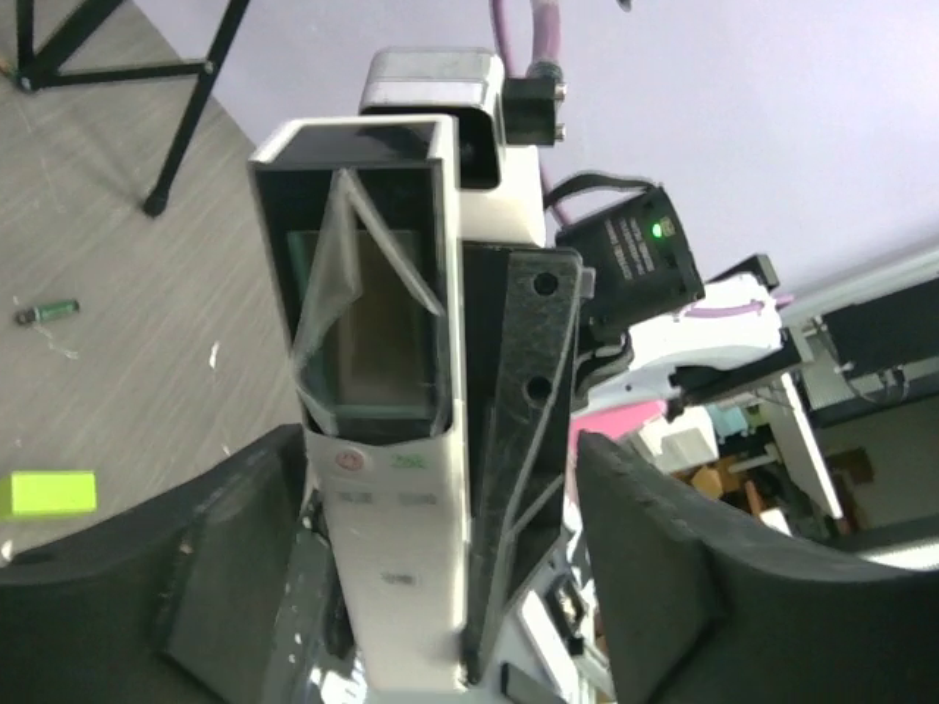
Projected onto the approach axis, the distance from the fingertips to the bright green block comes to 0.10 m.
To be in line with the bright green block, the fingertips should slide 0.25 m to the left.
